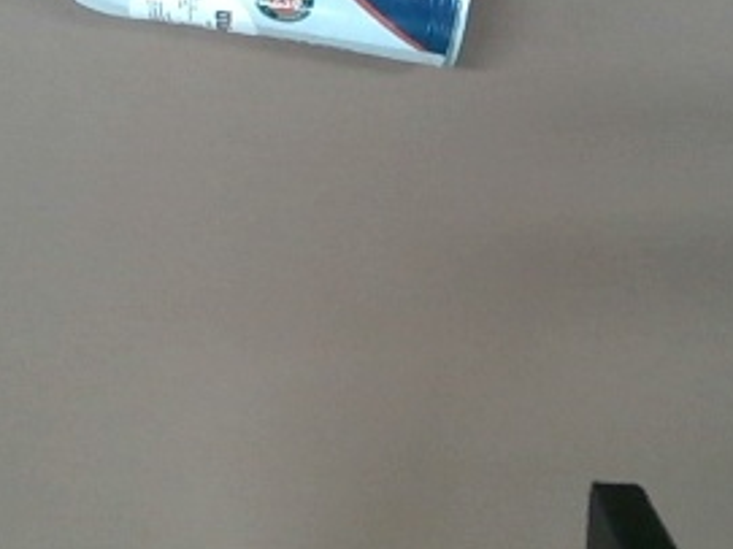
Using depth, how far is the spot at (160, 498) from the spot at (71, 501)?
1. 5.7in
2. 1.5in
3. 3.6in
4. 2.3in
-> 4
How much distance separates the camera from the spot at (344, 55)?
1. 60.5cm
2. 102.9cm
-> 1
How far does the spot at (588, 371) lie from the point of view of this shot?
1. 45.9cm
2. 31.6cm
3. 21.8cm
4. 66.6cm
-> 4
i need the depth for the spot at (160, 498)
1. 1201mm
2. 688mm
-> 2
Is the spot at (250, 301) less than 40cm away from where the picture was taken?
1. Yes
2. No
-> 2
